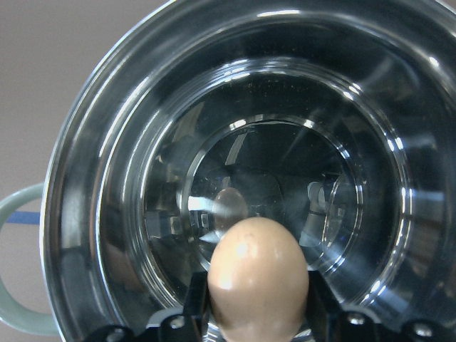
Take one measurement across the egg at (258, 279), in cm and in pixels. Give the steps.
Physical size ~ 4.2 cm
Edge pixels: (207, 279), (308, 279)
Size in pixels = 308 - 207 = 101 px
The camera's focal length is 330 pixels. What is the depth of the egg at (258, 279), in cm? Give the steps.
Depth = focal length * physical size / size in pixels = 330 * 4.2 / 101 = 13.7 cm
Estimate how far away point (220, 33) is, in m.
0.161
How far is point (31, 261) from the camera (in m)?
0.266
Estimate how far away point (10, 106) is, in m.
0.260
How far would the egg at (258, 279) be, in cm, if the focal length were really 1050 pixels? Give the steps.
Depth = focal length * physical size / size in pixels = 1050 * 4.2 / 101 = 43.7 cm
